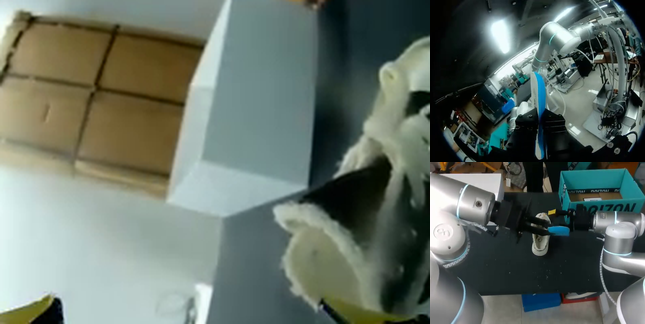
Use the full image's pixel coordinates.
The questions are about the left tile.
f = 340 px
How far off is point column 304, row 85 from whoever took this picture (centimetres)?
45.7
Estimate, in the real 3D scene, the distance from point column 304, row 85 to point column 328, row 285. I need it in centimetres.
32.6
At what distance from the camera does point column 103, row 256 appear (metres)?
1.453
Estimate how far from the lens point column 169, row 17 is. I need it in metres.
1.822
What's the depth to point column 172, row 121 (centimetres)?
152.9
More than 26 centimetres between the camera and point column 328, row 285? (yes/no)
No.
